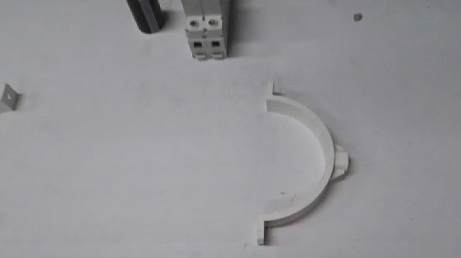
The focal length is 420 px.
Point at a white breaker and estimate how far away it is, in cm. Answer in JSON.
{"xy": [206, 26], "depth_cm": 39.0}
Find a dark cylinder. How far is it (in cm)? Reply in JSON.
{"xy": [150, 16], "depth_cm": 42.6}
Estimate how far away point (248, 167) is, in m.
0.38
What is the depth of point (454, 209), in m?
0.34
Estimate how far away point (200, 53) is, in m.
0.42
